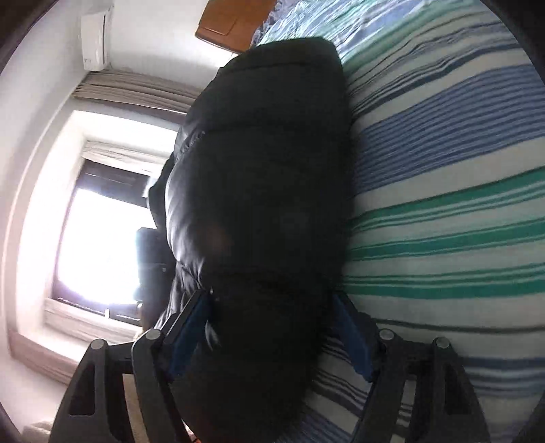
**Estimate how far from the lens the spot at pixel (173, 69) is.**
approx. 157.8 cm

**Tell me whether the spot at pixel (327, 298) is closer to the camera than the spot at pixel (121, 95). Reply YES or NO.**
YES

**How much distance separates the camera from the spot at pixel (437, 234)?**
approx. 8.6 cm

